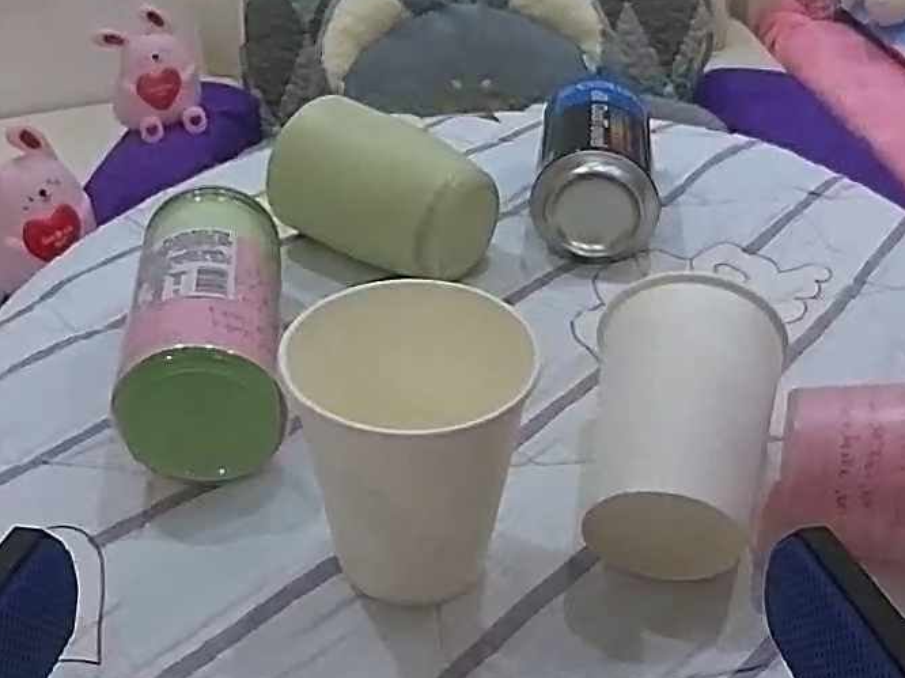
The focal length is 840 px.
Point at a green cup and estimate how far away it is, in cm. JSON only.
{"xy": [378, 188], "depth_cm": 39.9}
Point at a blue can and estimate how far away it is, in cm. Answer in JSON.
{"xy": [591, 165], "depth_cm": 39.5}
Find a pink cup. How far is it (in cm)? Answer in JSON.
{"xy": [875, 473], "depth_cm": 22.5}
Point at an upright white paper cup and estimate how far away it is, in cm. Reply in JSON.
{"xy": [413, 436], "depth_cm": 20.6}
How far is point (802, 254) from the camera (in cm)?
40.7
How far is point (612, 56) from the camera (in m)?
1.028
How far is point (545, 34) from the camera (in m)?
1.003
